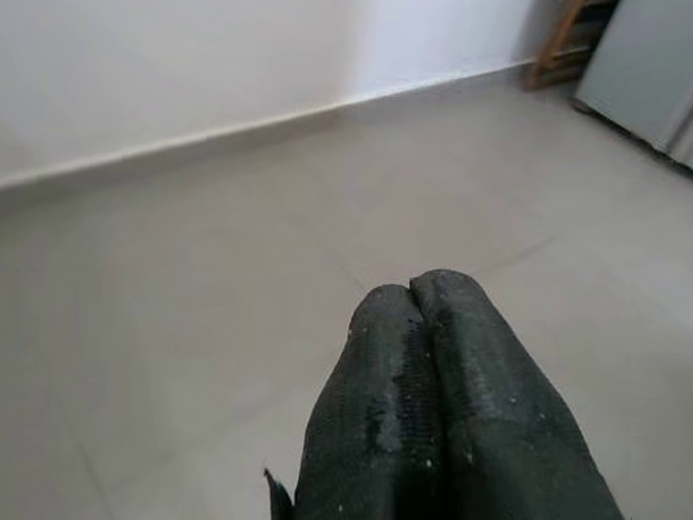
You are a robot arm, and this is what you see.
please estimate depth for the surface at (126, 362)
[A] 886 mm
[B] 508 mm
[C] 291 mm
A
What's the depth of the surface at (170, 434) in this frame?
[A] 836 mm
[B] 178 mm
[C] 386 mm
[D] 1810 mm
A
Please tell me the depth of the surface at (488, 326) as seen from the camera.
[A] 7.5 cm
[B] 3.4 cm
A
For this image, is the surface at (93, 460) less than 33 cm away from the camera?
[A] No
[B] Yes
A
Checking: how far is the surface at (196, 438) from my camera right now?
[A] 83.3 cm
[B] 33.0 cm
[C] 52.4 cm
A
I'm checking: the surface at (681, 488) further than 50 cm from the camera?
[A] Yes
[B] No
A
